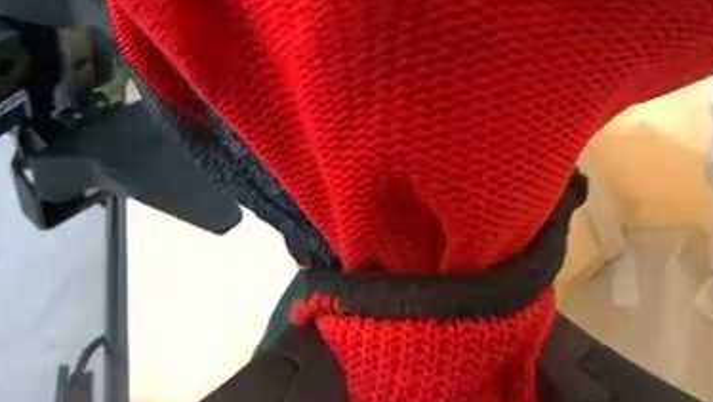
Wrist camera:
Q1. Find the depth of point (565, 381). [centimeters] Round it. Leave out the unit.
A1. 7

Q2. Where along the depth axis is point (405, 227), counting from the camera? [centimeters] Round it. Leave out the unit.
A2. 7

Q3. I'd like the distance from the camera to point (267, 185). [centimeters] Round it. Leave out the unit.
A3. 7

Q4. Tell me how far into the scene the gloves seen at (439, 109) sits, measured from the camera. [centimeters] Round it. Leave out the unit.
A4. 6

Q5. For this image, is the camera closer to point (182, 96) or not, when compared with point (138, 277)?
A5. yes

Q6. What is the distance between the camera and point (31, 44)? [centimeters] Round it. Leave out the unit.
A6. 20

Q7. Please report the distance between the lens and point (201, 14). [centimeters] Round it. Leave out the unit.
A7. 6

